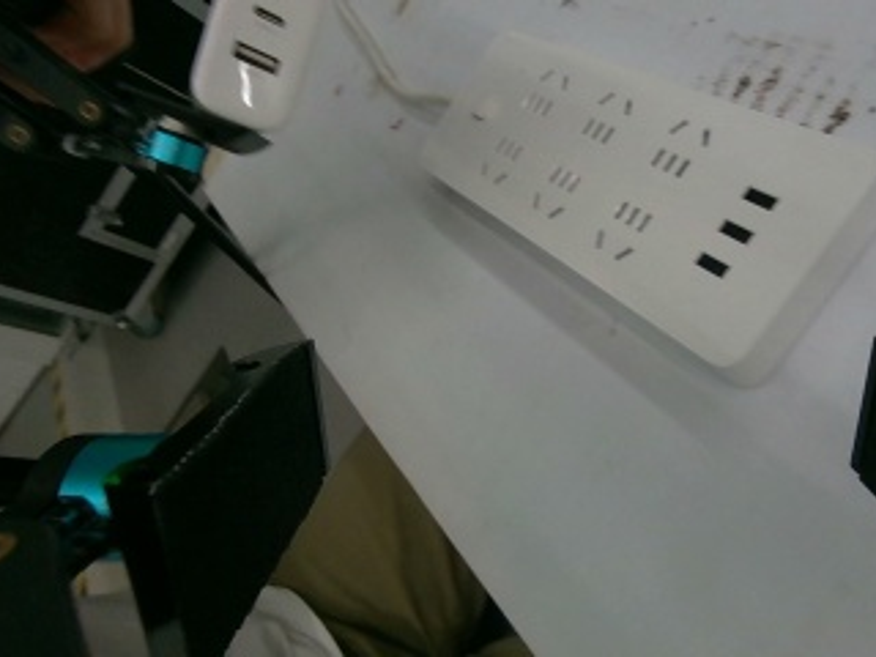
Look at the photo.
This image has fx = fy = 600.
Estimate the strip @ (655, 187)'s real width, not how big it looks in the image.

8.4 cm

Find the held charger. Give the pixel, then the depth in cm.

(255, 42), 17.1 cm

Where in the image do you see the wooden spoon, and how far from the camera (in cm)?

Not in frame

